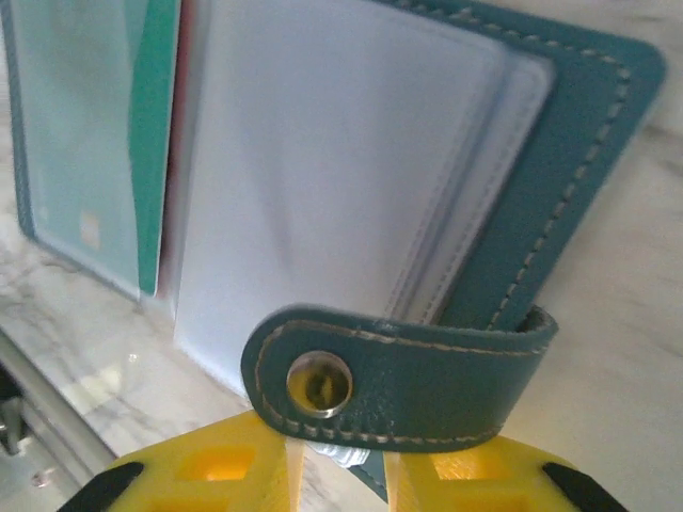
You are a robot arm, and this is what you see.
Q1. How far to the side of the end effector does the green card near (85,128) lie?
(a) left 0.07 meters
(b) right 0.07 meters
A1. a

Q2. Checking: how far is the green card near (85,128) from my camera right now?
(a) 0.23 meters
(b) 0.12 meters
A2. b

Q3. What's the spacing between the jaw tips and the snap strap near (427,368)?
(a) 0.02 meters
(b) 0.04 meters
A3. b

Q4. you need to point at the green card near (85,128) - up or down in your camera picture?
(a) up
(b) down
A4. a

